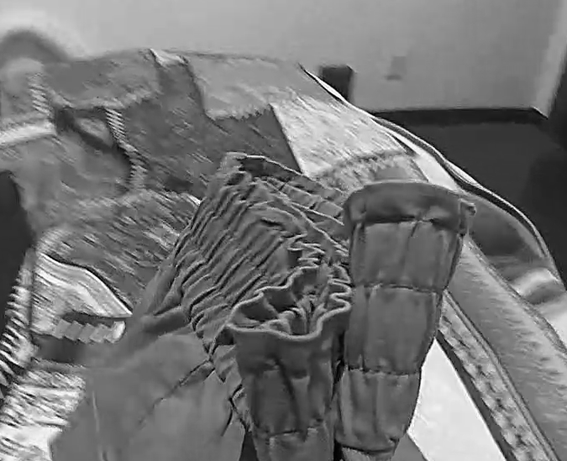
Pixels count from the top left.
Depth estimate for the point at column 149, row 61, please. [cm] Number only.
77.1

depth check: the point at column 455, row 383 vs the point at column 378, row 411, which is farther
point at column 455, row 383

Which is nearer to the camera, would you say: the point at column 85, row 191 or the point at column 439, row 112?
point at column 85, row 191

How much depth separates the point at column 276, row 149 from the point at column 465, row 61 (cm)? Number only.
132.0

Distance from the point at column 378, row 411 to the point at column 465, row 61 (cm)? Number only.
212.0

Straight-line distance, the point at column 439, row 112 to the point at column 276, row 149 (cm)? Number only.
161.3

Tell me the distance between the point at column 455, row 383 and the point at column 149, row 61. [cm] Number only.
66.1

